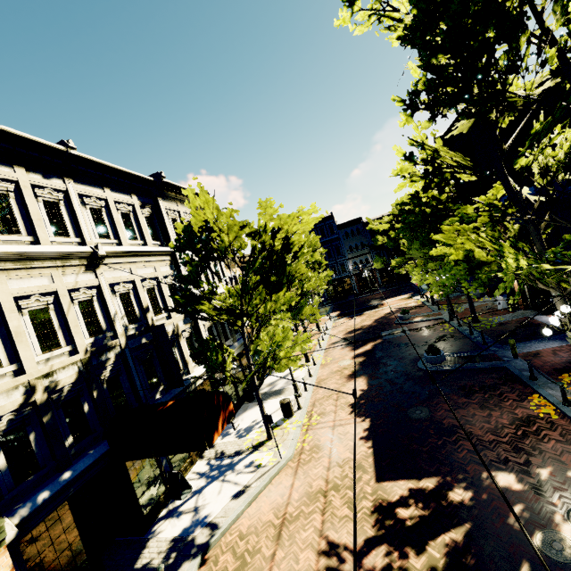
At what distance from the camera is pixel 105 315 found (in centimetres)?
1114

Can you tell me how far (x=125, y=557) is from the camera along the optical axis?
30.6 ft

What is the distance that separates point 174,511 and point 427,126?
17.5 meters

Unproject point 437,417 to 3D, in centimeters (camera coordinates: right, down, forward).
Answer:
(616, 537, 1157)

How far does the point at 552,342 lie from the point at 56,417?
21110 millimetres

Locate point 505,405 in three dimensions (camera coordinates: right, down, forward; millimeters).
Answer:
(8540, 4660, 11086)

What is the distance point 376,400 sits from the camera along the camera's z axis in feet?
46.8

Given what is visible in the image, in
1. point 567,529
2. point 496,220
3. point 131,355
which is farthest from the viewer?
point 131,355

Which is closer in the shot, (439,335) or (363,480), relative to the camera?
(363,480)

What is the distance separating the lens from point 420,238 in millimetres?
19609

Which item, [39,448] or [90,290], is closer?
[39,448]

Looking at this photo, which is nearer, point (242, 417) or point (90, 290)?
point (90, 290)

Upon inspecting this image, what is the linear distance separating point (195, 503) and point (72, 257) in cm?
1015

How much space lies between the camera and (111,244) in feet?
40.5

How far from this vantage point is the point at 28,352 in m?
8.20

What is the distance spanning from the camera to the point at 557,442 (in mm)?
8773

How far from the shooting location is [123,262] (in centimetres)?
1243

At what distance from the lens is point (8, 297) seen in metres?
8.13

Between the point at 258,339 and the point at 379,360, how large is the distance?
28.9 ft

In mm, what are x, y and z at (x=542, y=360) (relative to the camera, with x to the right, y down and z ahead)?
(11756, 3443, 13039)

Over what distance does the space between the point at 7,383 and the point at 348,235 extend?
46.2 meters

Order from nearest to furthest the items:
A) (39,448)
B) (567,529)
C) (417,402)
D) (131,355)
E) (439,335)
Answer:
(567,529)
(39,448)
(131,355)
(417,402)
(439,335)

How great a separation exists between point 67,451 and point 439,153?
16.0 meters
